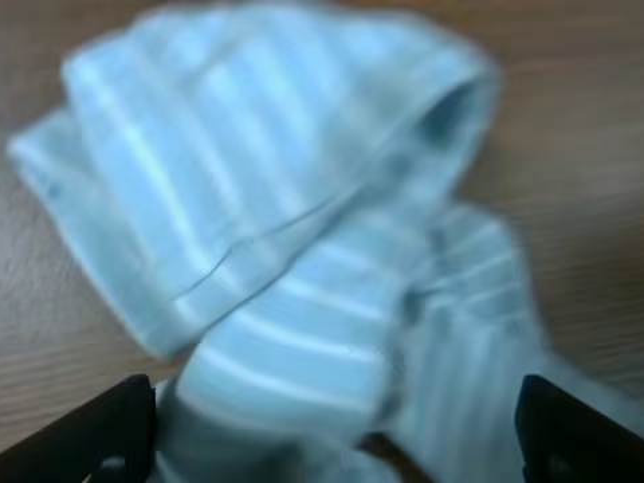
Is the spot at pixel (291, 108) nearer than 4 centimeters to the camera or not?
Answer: Nope.
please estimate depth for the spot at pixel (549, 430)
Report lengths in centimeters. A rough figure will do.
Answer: 8 centimeters.
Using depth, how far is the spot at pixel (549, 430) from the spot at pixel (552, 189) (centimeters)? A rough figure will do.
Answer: 10 centimeters.
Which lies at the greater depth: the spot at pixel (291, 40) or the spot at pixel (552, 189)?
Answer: The spot at pixel (552, 189).
